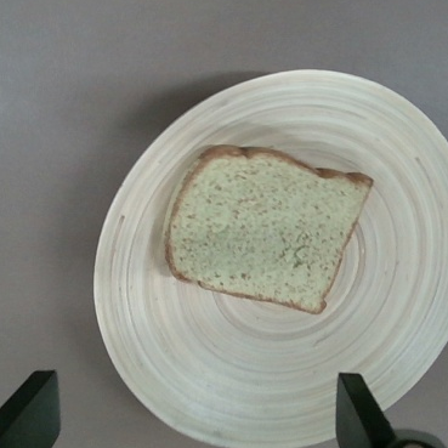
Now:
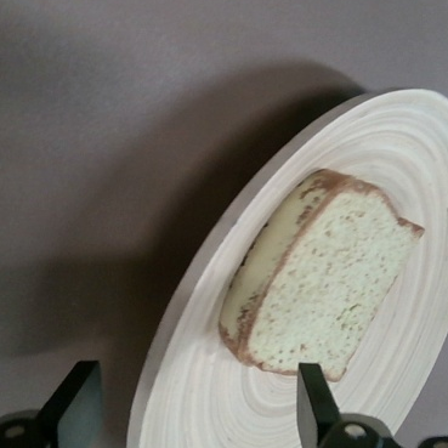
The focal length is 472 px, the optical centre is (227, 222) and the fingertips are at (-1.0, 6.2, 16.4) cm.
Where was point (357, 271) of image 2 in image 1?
[280, 217]
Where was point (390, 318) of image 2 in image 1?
[392, 267]
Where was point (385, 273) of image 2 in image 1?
[330, 219]
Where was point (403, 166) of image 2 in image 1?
[330, 130]
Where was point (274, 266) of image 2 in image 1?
[171, 211]
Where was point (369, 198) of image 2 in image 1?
[257, 159]
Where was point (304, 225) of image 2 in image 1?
[185, 183]
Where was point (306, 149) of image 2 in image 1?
[176, 133]
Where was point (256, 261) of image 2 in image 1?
[166, 210]
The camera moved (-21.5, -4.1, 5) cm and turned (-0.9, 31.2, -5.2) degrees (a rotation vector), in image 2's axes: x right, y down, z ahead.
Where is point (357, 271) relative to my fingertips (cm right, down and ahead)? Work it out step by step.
Same point in image 1: (280, 217)
Lens distortion: small
Corrected for the turn = (280, 217) rotated by (0.9, -31.2, 5.2) degrees = (10, 201)
Parallax in x = 10 - 357 = -347 px
Pixels from centre = 10 - 227 = -217 px
Depth = (focal length * move right - pixels from centre * move ahead) / parallax = (472 * (-21.5) - (-217) * 5) / (-347) = (-10148 - (-1085)) / (-347) = -9063 / (-347) = 26.1 cm
Right of the camera = (x - centre x) * depth / focal length = (357 - 227) * 26.1 / 472 = 7.2 cm
Down from the camera = (y - centre y) * depth / focal length = (271 - 222) * 26.1 / 472 = 2.7 cm
From the fingertips = (right, down, depth) - fingertips = (7.2, 2.7, 26.1) - (-1.0, 6.2, 16.4) = (8.2, -3.5, 9.7) cm
Between the fingers? no
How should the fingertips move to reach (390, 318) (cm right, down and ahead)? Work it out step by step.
Same point in image 1: (392, 267)
Lens distortion: small
Corrected for the turn = (392, 267) rotated by (0.9, -31.2, 5.2) degrees = (123, 261)
Parallax in x = 123 - 390 = -267 px
Pixels from centre = 123 - 227 = -104 px
Depth = (focal length * move right - pixels from centre * move ahead) / parallax = (472 * (-21.5) - (-104) * 5) / (-267) = (-10148 - (-520)) / (-267) = -9628 / (-267) = 36.1 cm
Right of the camera = (x - centre x) * depth / focal length = (390 - 227) * 36.1 / 472 = 12.5 cm
Down from the camera = (y - centre y) * depth / focal length = (318 - 222) * 36.1 / 472 = 7.3 cm
From the fingertips = (right, down, depth) - fingertips = (12.5, 7.3, 36.1) - (-1.0, 6.2, 16.4) = (13.5, 1.1, 19.7) cm
Between the fingers? no
